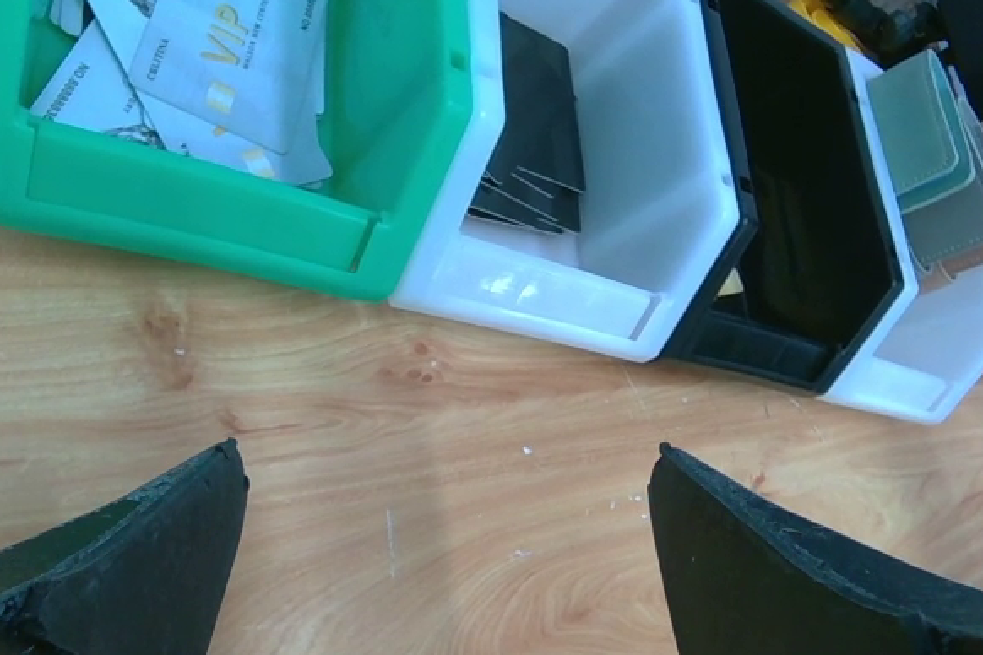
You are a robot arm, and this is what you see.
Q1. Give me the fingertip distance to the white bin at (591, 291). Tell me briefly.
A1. 13.8 centimeters in a straight line.

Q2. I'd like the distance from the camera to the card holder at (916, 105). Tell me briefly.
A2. Depth: 36.0 centimeters.

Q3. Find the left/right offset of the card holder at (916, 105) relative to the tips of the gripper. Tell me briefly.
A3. Something like 23.0 centimeters right.

